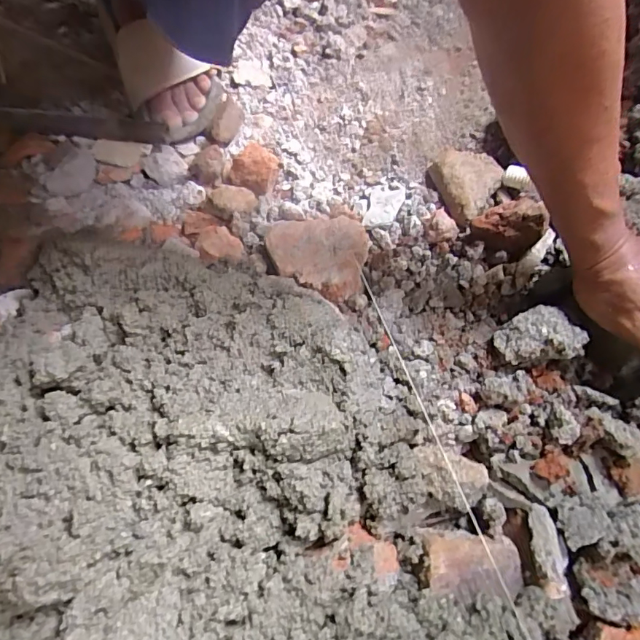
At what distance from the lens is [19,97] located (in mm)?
543

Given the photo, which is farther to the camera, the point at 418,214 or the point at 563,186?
the point at 418,214

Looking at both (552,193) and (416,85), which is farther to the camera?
(416,85)

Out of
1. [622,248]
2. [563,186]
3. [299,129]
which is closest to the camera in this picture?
[563,186]

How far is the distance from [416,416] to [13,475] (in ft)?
0.891

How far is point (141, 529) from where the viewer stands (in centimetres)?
28.8

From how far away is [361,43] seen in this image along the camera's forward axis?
23.35 inches

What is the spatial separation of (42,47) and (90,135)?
8.18 inches

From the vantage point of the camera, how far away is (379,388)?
34.9cm

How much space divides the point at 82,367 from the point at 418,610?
27.6cm

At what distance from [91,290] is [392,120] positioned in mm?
372

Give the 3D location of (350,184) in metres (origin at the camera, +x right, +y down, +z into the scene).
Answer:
(0.032, -0.146, 0.500)

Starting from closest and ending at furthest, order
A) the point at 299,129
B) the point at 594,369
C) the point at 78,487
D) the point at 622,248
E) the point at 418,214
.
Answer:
the point at 78,487 < the point at 622,248 < the point at 594,369 < the point at 418,214 < the point at 299,129

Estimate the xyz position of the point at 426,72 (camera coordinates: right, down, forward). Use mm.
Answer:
(129, -299, 564)

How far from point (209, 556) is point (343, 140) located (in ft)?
1.425

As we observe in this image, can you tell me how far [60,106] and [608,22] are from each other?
549mm

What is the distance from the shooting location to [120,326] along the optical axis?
0.367m

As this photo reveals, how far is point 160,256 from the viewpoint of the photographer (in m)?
0.392

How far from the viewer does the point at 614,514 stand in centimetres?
32.7

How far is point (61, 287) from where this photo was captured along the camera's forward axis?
366 millimetres

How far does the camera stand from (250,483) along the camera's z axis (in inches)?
12.53

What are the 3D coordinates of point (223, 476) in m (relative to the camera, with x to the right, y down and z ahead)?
(-0.066, 0.106, 0.317)
